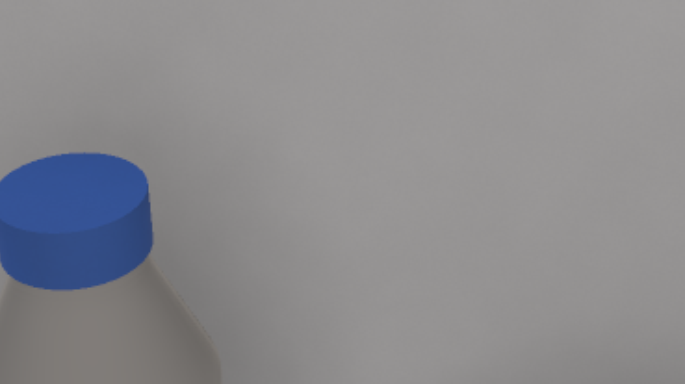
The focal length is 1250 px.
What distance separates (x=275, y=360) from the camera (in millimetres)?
311

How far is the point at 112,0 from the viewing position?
26.3cm

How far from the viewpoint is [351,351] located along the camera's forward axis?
30.8cm

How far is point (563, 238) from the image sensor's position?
0.287 m
